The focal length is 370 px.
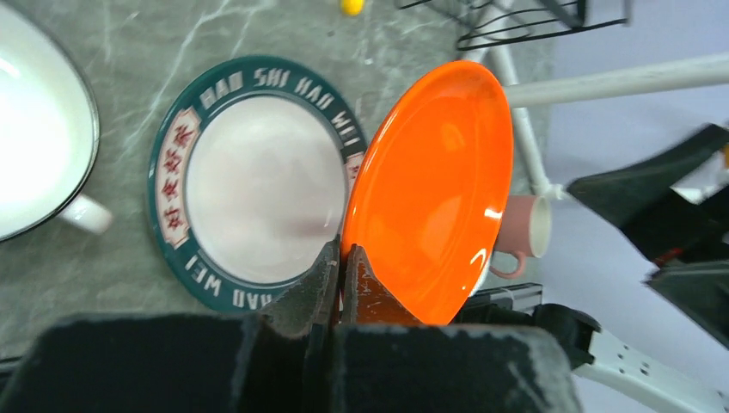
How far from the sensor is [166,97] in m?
0.24

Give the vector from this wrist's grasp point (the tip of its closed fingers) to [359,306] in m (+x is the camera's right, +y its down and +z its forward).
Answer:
(0.005, 0.004, -0.066)

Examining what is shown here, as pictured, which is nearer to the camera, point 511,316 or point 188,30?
point 188,30

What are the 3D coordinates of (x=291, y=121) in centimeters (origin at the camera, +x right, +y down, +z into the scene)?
(-5.9, -7.1, 30.5)

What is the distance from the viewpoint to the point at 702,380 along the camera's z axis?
25.06 inches

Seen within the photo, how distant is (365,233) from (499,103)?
107 mm

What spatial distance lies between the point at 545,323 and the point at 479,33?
0.41m

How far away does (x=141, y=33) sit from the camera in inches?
9.02

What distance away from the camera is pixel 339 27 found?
35.0 cm

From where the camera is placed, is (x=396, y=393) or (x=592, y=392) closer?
(x=396, y=393)

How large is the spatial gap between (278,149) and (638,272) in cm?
74.6

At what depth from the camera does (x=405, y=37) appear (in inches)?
16.72

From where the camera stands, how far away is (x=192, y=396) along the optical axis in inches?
1.19

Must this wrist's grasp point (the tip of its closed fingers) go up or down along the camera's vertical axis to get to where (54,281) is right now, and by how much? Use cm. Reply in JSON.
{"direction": "down", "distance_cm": 2.3}

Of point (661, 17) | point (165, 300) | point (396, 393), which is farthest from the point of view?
point (661, 17)

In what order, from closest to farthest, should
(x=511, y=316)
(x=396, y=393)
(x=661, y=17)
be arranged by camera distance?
(x=396, y=393) → (x=511, y=316) → (x=661, y=17)

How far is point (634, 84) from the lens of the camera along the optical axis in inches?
12.84

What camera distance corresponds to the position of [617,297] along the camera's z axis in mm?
727

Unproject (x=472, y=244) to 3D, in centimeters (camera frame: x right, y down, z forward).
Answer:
(7.0, 2.3, 24.0)

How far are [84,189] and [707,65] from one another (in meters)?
0.46

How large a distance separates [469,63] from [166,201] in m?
0.19

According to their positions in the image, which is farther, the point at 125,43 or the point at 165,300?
the point at 165,300

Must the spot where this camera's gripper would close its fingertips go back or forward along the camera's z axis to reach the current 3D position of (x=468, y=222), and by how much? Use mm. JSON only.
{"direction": "forward", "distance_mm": 88}

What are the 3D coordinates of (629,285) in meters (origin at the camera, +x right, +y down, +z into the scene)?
(0.519, 0.149, 0.715)

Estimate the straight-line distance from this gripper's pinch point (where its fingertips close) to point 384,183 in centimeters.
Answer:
4.0

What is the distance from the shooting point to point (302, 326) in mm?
70

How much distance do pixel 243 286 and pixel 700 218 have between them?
0.34 meters
